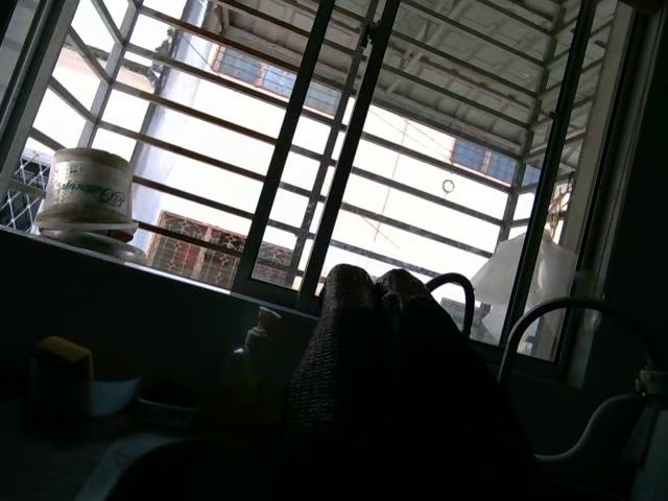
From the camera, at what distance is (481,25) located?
103.0 cm

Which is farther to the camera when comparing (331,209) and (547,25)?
(547,25)

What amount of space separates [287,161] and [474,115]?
0.498m

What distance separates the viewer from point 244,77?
1.111 meters

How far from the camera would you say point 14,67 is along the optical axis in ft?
2.307

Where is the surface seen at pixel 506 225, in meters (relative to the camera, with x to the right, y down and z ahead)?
(0.411, -0.046, 1.016)

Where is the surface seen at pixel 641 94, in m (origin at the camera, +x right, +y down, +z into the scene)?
(0.681, -0.335, 0.941)

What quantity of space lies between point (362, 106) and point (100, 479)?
0.688 meters

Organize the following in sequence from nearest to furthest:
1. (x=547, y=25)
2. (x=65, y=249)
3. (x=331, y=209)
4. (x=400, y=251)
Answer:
(x=65, y=249)
(x=331, y=209)
(x=400, y=251)
(x=547, y=25)

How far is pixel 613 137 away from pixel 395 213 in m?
0.527

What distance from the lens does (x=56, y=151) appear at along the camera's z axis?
0.857 metres

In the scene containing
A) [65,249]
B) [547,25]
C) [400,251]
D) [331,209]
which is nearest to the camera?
[65,249]

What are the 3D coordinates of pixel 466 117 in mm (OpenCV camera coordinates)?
(312, -306, 1011)

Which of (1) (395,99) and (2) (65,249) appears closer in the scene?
(2) (65,249)

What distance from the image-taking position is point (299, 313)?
72.6 cm

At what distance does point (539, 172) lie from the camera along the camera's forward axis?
0.997 metres

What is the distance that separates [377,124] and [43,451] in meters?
0.800

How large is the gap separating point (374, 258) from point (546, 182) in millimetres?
428

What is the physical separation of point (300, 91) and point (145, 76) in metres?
0.474

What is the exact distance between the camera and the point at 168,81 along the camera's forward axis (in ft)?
3.448

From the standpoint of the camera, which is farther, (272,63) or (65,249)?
(272,63)

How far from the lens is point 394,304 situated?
81 mm

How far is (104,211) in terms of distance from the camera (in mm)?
835
